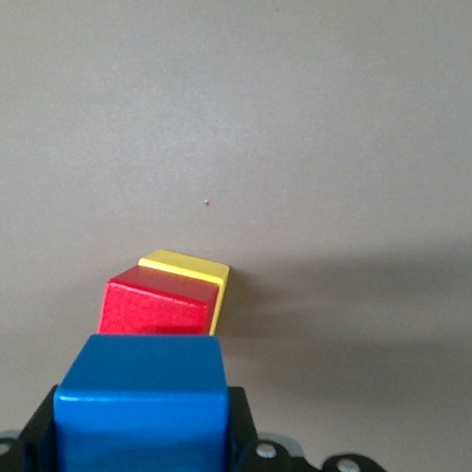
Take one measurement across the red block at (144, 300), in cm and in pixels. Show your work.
Actual span ≈ 5.3 cm
Endpoints: (104, 300), (215, 300)
Span in the image = 215 − 104 = 111 px
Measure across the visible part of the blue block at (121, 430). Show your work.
Actual span ≈ 5.0 cm
Endpoints: (56, 430), (227, 430)
Span in the image = 227 − 56 = 171 px
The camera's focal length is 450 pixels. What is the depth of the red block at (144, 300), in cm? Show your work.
Distance = focal length × actual span ÷ span in the image = 450 × 5.3 ÷ 111 = 21.5 cm
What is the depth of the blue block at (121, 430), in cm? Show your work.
Distance = focal length × actual span ÷ span in the image = 450 × 5.0 ÷ 171 = 13.2 cm
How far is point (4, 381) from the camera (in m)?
0.34
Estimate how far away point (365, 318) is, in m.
0.29
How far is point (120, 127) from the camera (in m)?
0.30
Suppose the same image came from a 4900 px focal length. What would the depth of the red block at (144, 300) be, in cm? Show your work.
Distance = focal length × actual span ÷ span in the image = 4900 × 5.3 ÷ 111 = 234.0 cm
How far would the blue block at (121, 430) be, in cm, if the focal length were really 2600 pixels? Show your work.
Distance = focal length × actual span ÷ span in the image = 2600 × 5.0 ÷ 171 = 76.0 cm
